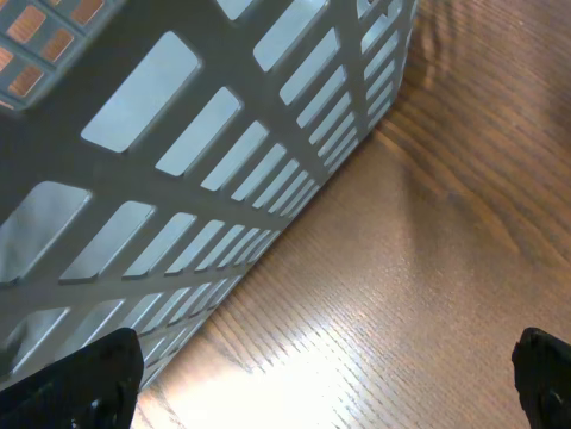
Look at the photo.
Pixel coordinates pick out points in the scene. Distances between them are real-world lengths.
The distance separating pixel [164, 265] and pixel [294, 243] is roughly 15.6cm.
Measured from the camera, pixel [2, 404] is 6.9cm away.
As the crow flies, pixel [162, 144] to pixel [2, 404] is 5.6cm.
